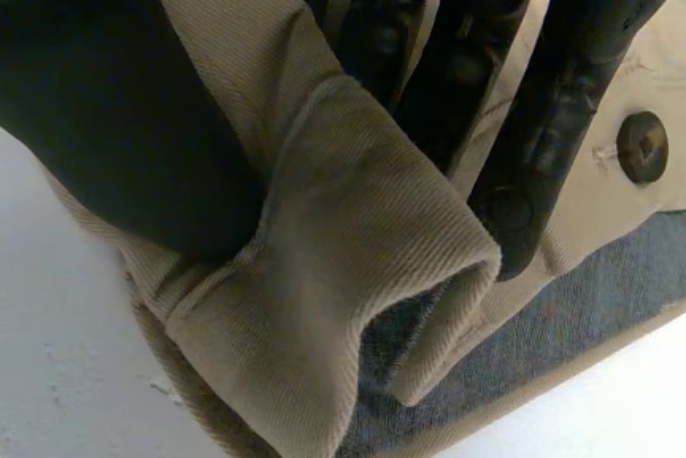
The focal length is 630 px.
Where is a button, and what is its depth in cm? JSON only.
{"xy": [643, 148], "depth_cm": 16.6}
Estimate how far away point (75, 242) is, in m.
0.117
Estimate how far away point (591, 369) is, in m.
0.153
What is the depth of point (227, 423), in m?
0.116
